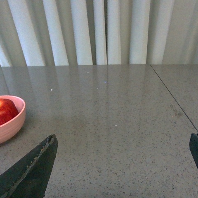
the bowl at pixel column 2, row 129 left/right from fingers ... 18 centimetres to the left.
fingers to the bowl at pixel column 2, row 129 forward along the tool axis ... 13 centimetres.
